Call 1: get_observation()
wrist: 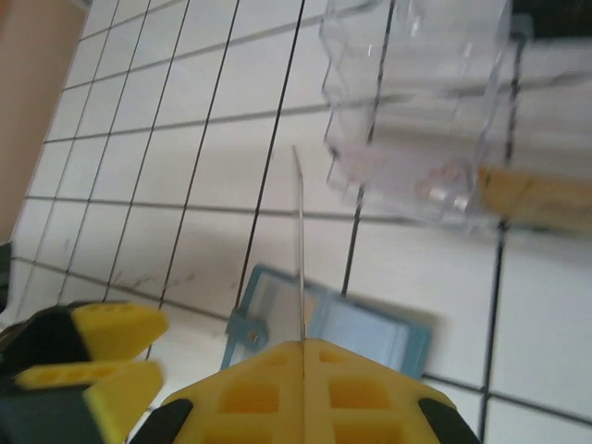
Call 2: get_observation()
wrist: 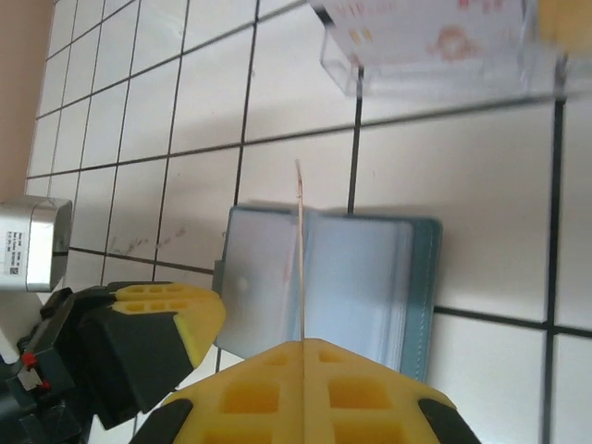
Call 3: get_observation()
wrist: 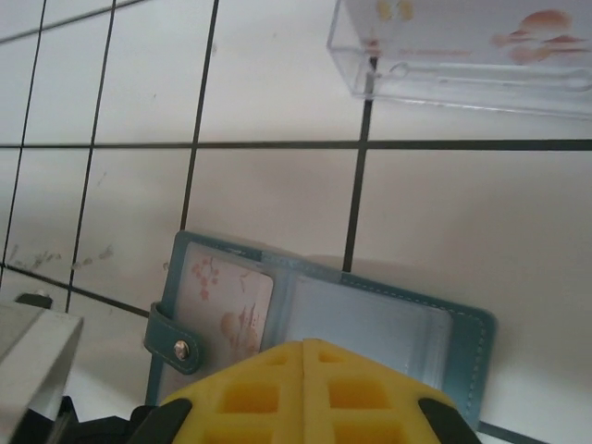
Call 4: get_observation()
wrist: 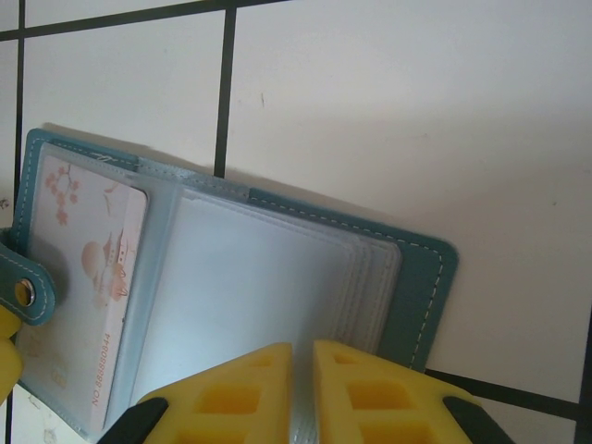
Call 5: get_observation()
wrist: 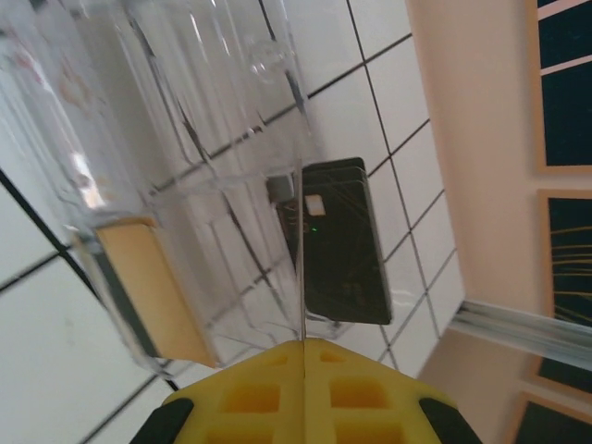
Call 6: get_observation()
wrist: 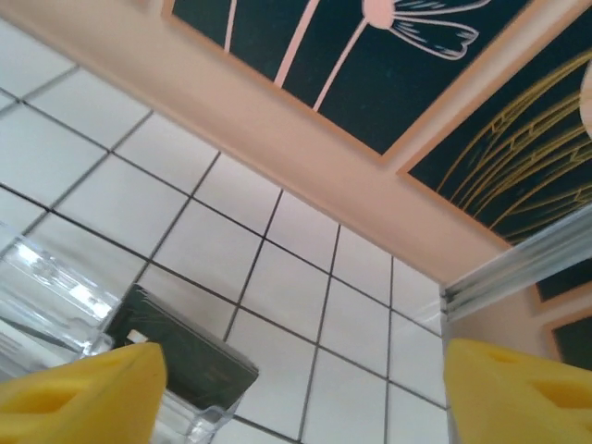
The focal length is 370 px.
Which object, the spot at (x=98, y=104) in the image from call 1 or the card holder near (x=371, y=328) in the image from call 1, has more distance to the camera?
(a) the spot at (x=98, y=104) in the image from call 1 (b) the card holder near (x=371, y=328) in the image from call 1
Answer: (a) the spot at (x=98, y=104) in the image from call 1
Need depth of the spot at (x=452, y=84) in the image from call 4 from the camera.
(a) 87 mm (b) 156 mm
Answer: (a) 87 mm
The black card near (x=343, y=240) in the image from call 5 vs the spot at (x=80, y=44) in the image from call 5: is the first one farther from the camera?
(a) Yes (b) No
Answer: (a) Yes
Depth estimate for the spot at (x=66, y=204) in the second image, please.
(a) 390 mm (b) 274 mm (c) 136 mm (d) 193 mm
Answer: (d) 193 mm
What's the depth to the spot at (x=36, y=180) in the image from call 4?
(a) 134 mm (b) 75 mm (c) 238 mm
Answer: (a) 134 mm
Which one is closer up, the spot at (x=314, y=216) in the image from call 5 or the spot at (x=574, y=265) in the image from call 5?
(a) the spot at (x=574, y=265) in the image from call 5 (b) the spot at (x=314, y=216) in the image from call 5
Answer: (b) the spot at (x=314, y=216) in the image from call 5
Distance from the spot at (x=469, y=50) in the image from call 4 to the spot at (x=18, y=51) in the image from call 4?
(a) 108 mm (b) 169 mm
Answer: (b) 169 mm
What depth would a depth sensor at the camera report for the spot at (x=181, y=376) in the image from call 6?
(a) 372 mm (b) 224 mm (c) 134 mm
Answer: (b) 224 mm
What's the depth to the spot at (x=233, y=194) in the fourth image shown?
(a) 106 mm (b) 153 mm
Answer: (a) 106 mm
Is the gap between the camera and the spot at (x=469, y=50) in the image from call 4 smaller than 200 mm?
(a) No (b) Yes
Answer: (b) Yes
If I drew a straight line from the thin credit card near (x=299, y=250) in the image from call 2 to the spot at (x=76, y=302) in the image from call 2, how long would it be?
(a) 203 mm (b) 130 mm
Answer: (b) 130 mm
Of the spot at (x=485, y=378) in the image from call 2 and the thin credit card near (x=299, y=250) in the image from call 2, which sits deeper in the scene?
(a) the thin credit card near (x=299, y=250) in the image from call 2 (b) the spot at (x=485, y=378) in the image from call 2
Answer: (a) the thin credit card near (x=299, y=250) in the image from call 2
